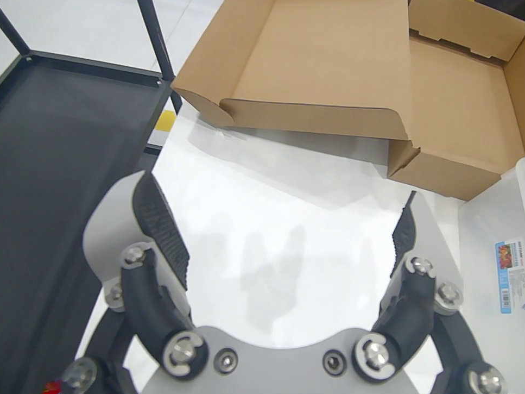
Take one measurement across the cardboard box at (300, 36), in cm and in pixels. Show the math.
Real size: about 24.5 cm
Opposite edges: (206, 30), (408, 44)
Size in pixels = sqrt((408 - 206)^2 + (44 - 30)^2) = 202 px
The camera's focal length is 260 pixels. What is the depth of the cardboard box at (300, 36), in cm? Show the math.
Depth = focal length * real size / size in pixels = 260 * 24.5 / 202 = 31.5 cm
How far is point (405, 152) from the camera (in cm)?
26.5
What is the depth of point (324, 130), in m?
0.259
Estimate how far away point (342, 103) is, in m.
0.286
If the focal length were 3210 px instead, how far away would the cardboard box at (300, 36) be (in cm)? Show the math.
Depth = focal length * real size / size in pixels = 3210 * 24.5 / 202 = 389.3 cm
